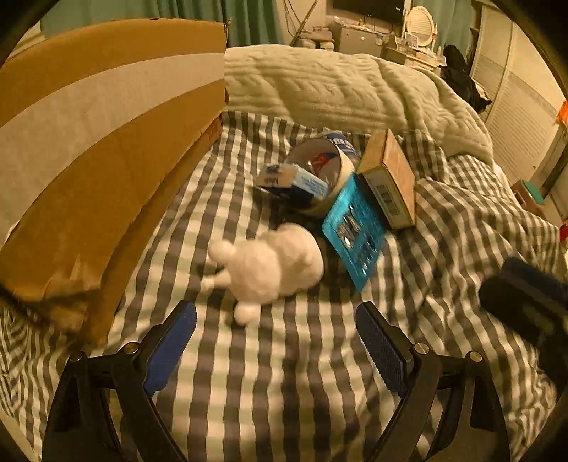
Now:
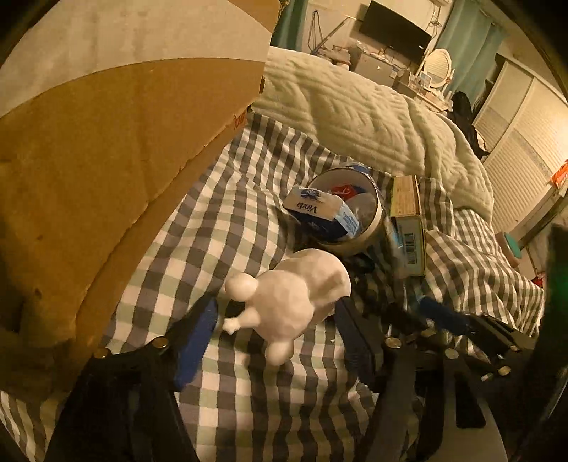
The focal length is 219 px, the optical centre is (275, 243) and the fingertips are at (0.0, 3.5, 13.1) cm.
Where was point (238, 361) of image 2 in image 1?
[222, 319]
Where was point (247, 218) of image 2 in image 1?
[222, 198]
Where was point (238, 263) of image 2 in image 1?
[215, 235]
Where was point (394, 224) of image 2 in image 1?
[364, 179]
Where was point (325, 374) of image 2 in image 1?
[308, 329]
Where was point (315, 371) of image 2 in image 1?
[297, 327]
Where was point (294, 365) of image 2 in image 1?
[274, 321]
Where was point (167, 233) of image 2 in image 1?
[160, 226]
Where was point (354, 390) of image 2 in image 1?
[348, 346]
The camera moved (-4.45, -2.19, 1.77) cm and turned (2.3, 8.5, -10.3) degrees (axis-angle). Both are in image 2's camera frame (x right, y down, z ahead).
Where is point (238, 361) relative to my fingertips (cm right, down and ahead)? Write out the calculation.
Match in image 1: (222, 319)
Lens distortion: noticeable, but triangulation still works here
Without the rotation = (222, 319) rotated by (-2.3, -8.5, 10.3) degrees = (170, 319)
Parallax in x = 170 - 238 = -68 px
Pixels from centre = 170 - 275 = -105 px
Depth = (focal length * move right - pixels from centre * move ahead) / parallax = (219 * (-4.45) - (-105) * 1.77) / (-68) = (-974.55 - (-185.85)) / (-68) = -788.7 / (-68) = 11.6 cm
Right of the camera ~ -2.2 cm
Down from the camera ~ 7.0 cm
Offset = (right, down, depth) - fingertips = (-2.2, 7.0, 11.6) - (0.0, 3.5, 13.1) = (-2.2, 3.5, -1.5) cm
Between the fingers? no
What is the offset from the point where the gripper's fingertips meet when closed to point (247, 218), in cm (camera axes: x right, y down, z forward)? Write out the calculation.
Match in image 1: (222, 198)
Lens distortion: small
Without the rotation = (222, 198) rotated by (-2.3, -8.5, 10.3) degrees = (196, 193)
Parallax in x = 196 - 247 = -51 px
Pixels from centre = 196 - 275 = -79 px
Depth = (focal length * move right - pixels from centre * move ahead) / parallax = (219 * (-4.45) - (-79) * 1.77) / (-51) = (-974.55 - (-139.83)) / (-51) = -834.72 / (-51) = 16.4 cm
Right of the camera = (x - centre x) * depth / focal length = (247 - 275) * 16.4 / 219 = -2.1 cm
Down from the camera = (y - centre y) * depth / focal length = (218 - 243) * 16.4 / 219 = -1.9 cm
Offset = (right, down, depth) - fingertips = (-2.1, -1.9, 16.4) - (0.0, 3.5, 13.1) = (-2.1, -5.4, 3.3) cm
Between the fingers? no
